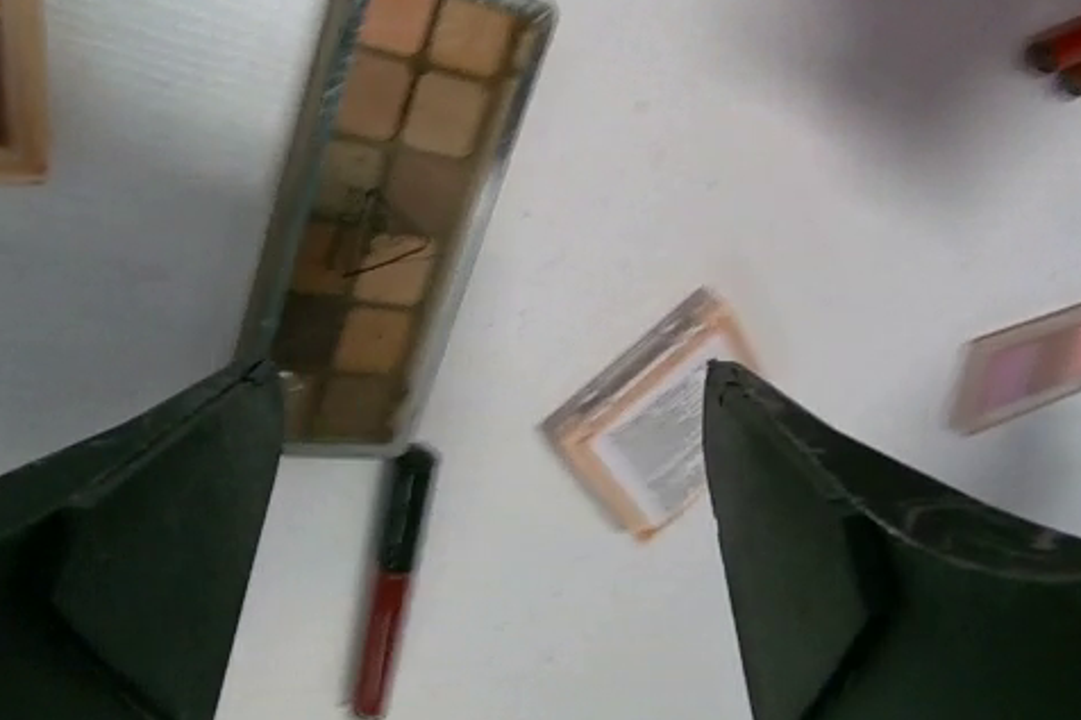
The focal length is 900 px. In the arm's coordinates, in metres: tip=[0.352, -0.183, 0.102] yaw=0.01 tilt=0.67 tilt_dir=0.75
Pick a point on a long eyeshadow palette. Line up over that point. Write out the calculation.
Long eyeshadow palette: at (430, 55)
Spot straight below the gripper: (328, 218)
Offset right in the picture ≈ 0.027 m
Offset up in the picture ≈ 0.036 m
Picture right, in the arm's axes = (cos(yaw), sin(yaw)) = (cos(0.01), sin(0.01)) = (1.000, 0.010)
Picture up, in the arm's axes = (-sin(yaw), cos(yaw)) = (-0.010, 1.000)
Move = offset right × picture right + offset up × picture up = 0.027 × (1.000, 0.010) + 0.036 × (-0.010, 1.000) = (0.027, 0.036) m
Target = tip + move = (0.352, -0.183) + (0.027, 0.036) = (0.379, -0.147) m
Length of the move = √(0.027² + 0.036²) = 0.045 m
Lined up before moving (within 0.02 m)? 0.045 ≥ 0.02, so no
